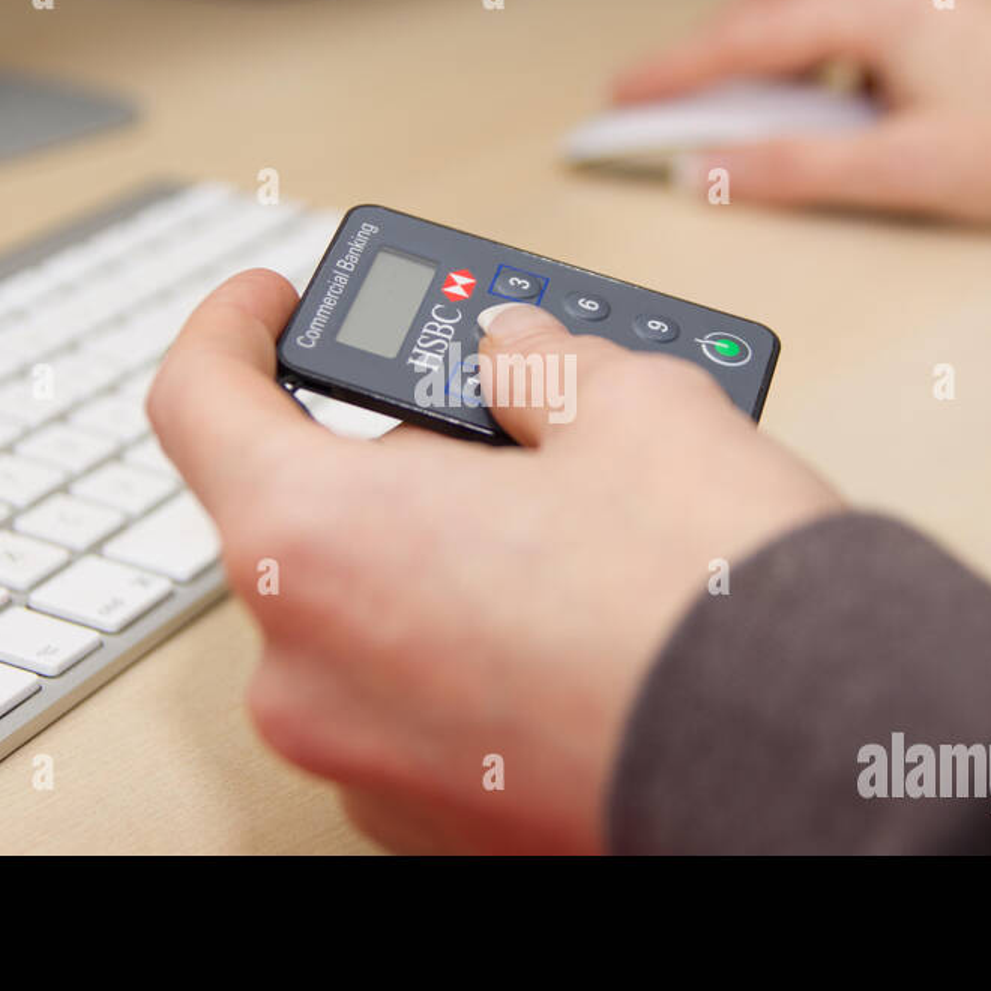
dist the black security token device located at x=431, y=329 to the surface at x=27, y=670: 7 cm
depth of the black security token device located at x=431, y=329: 33 cm
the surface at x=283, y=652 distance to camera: 31 cm
